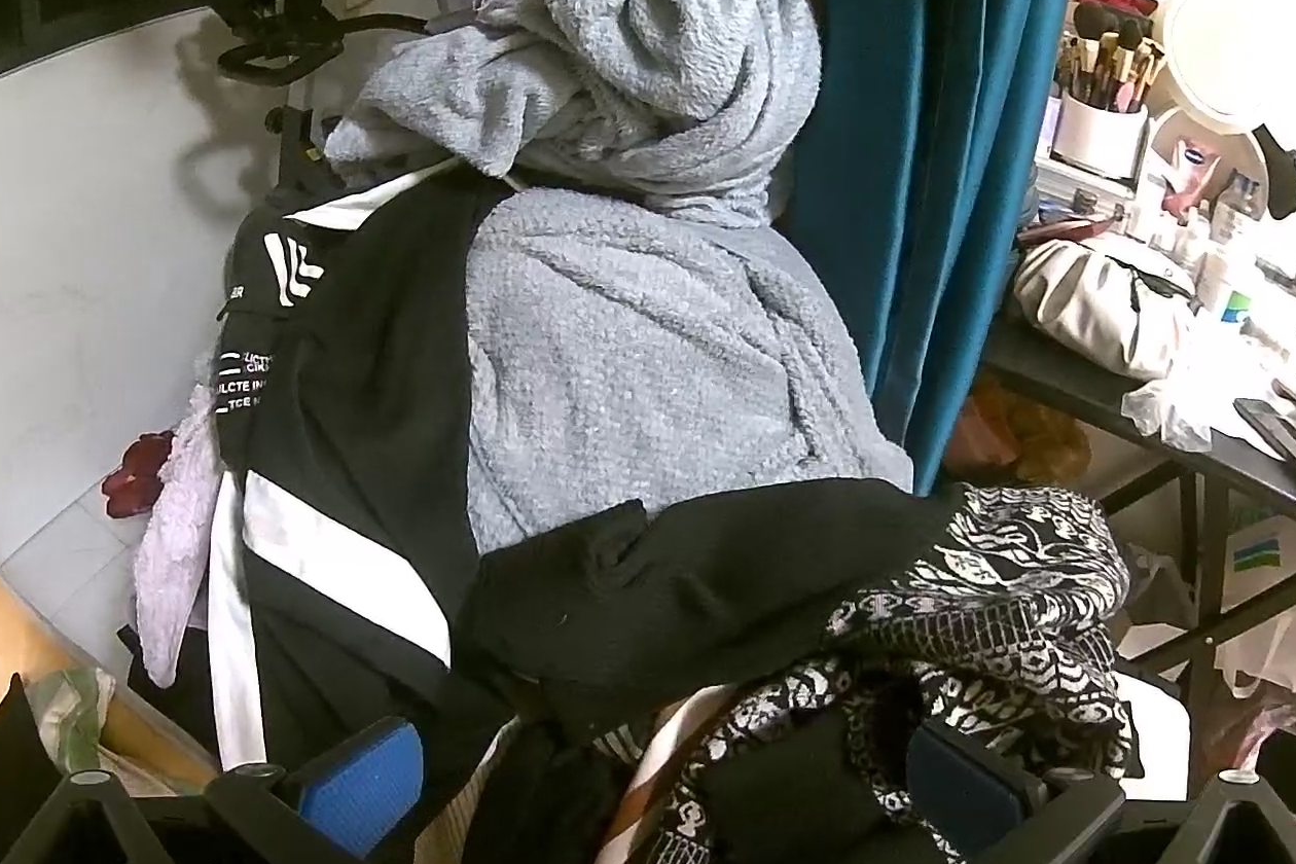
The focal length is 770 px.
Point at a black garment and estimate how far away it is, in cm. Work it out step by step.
Pixel: (622, 608)
Opposite edges: (682, 503), (748, 680)
Size in pixels = sqrt((748 - 682)^2 + (680 - 503)^2) = 189 px
Physical size: about 10.5 cm
Depth = focal length * physical size / size in pixels = 770 * 10.5 / 189 = 42.8 cm
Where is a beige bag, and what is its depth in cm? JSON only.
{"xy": [1120, 316], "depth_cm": 62.9}
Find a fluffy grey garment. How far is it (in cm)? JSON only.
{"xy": [651, 357], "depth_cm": 46.4}
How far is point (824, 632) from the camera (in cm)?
38.9
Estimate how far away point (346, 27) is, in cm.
107.8
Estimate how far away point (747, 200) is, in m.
0.56
